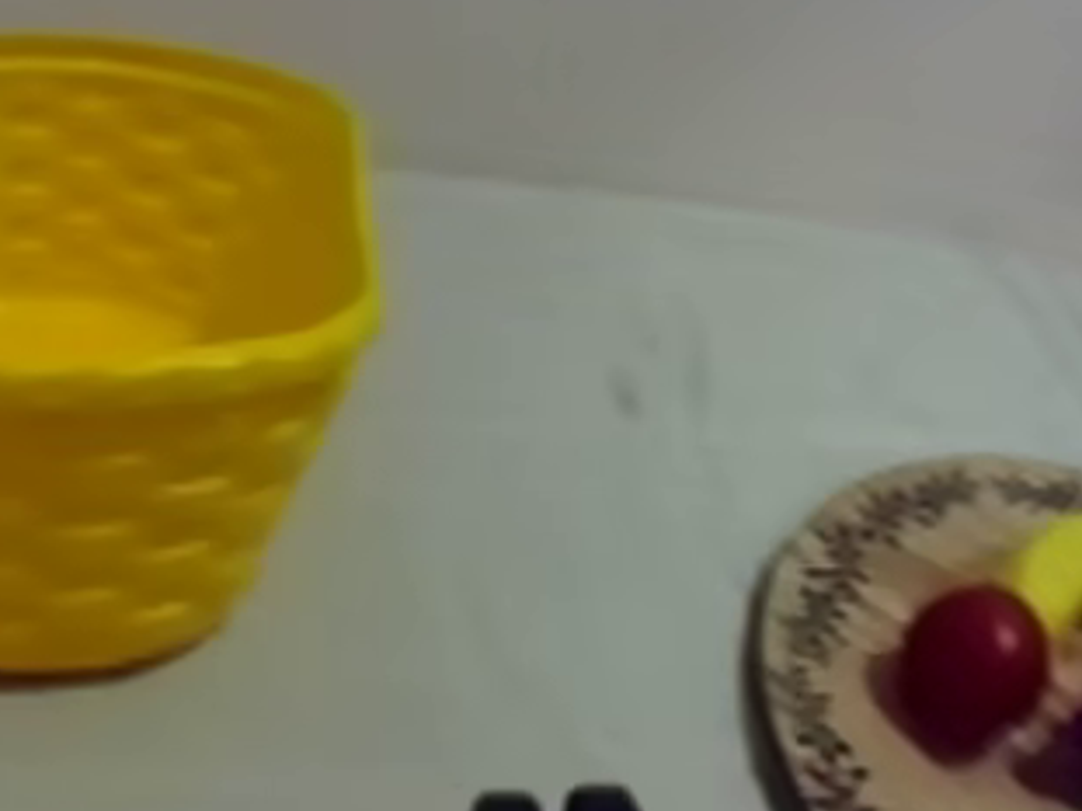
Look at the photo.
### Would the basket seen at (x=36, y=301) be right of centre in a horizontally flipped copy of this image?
yes

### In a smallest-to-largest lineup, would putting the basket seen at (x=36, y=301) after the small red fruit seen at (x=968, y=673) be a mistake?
no

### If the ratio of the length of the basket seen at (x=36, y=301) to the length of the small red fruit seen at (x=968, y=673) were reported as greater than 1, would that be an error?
no

